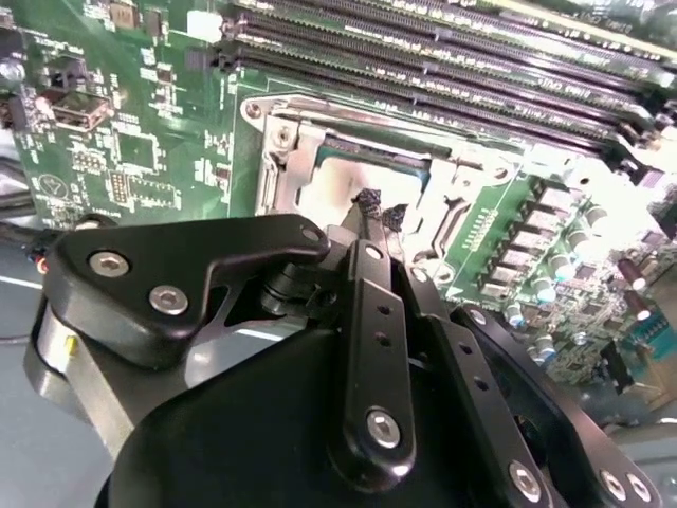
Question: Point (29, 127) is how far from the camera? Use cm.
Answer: 16.5cm

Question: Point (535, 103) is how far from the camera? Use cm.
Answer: 13.8cm

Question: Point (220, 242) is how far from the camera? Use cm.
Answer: 9.2cm

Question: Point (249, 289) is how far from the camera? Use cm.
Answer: 10.7cm

